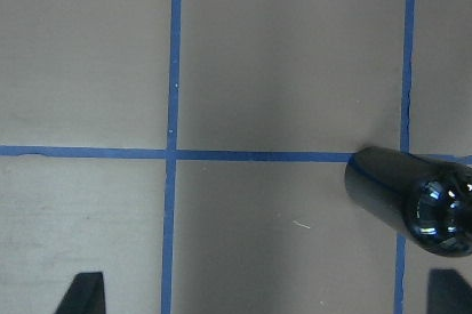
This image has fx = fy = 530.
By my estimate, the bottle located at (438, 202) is 38cm from the camera.
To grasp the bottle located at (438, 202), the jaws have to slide right.
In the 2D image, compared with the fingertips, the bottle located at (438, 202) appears higher.
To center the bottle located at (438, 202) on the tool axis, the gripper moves 14cm right and 5cm down.
